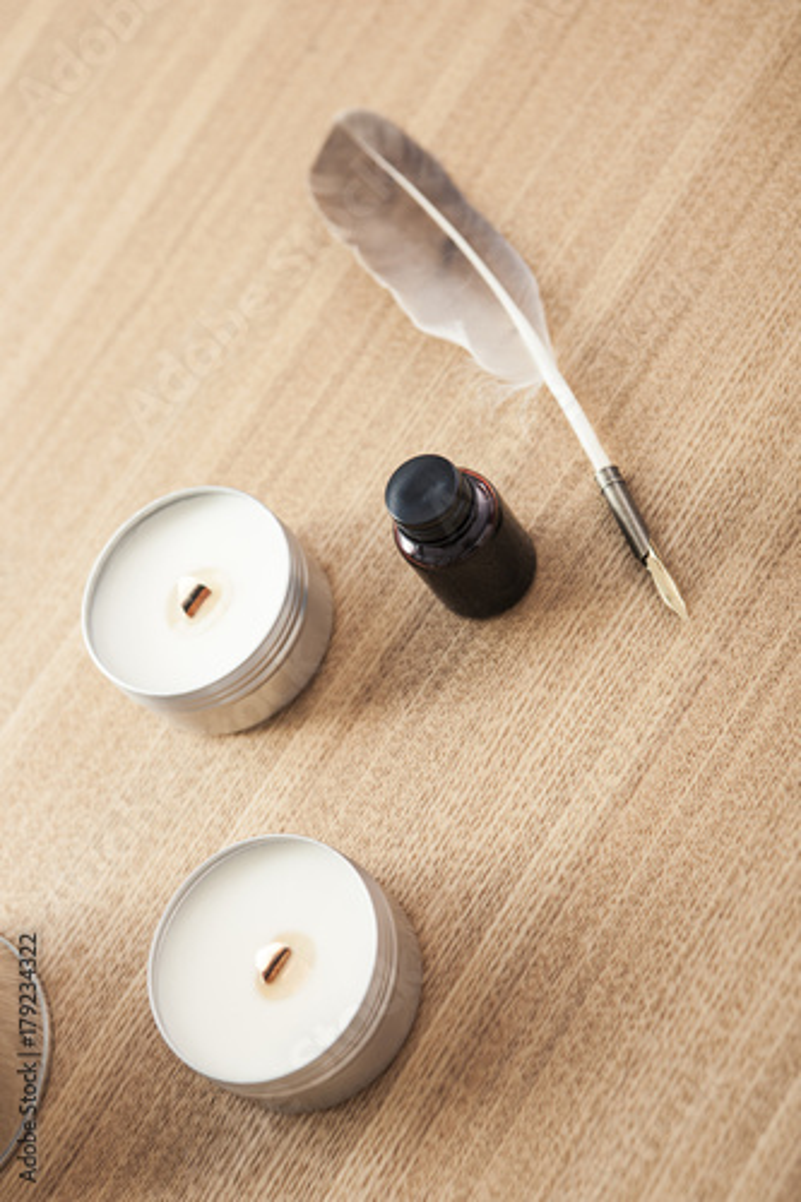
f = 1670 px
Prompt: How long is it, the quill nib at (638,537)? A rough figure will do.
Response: In the real world, the longest dimension of the quill nib at (638,537) is about 5cm.

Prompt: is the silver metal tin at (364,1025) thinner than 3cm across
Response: no

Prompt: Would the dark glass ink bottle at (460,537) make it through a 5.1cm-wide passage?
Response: yes

